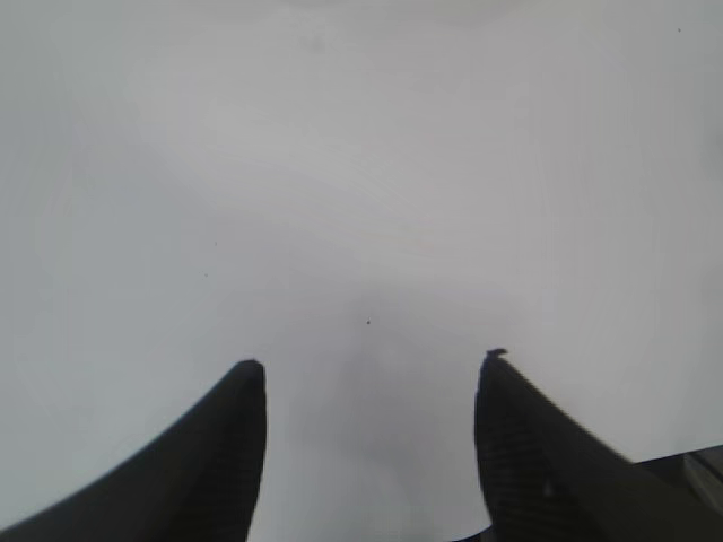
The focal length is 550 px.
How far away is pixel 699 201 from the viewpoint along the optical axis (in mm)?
314

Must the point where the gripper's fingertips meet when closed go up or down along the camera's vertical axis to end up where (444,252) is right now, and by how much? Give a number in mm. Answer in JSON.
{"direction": "up", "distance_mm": 32}

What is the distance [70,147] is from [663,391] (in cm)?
34.7

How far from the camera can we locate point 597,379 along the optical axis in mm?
317

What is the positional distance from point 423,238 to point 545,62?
0.114 meters

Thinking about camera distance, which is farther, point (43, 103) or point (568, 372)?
point (568, 372)

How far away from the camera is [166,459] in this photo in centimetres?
8.0

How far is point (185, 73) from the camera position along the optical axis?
0.923ft

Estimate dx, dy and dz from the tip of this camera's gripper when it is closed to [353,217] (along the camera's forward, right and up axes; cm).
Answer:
(17.5, -0.7, 5.1)

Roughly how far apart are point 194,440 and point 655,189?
30.1 cm

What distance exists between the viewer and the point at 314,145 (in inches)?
11.44

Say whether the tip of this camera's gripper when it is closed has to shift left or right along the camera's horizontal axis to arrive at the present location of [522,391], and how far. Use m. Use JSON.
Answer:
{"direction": "right", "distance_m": 0.027}

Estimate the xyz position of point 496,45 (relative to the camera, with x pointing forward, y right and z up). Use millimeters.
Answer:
(296, 71, 110)

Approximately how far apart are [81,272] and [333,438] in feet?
0.518

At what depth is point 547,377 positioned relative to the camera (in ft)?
1.031

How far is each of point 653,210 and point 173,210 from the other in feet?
0.854

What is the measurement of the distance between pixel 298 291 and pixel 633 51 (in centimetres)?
22.2

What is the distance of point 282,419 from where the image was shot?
301mm

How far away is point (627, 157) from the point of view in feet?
1.010

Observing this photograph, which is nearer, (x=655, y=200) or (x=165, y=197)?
(x=165, y=197)

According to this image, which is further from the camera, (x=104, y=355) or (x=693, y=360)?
(x=693, y=360)

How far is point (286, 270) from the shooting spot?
0.967 ft

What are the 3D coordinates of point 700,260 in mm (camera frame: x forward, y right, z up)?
(317, 192, -4)

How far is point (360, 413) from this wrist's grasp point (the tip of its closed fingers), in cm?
19.3

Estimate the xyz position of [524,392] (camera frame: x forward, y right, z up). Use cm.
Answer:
(10.1, 3.0, -2.5)
